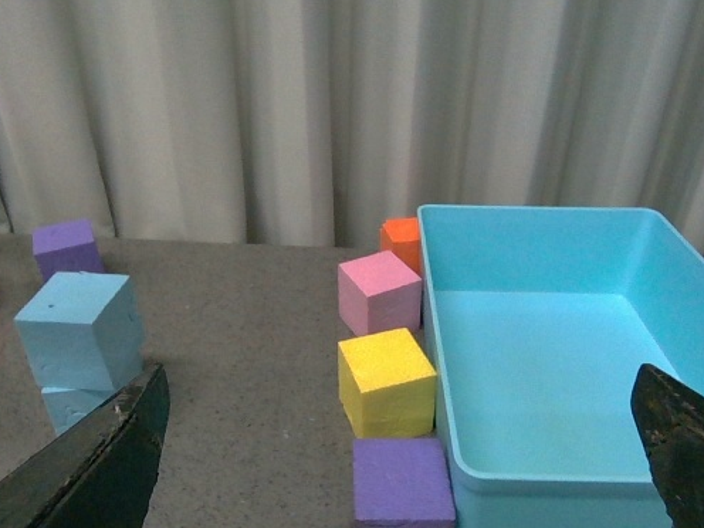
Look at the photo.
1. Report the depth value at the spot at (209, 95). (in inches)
About 24.3 in
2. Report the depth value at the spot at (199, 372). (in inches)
About 20.0 in
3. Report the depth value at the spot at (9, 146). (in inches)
About 26.4 in
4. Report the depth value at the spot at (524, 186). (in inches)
About 26.3 in
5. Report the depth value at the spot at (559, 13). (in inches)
About 22.3 in
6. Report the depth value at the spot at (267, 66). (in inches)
About 24.3 in
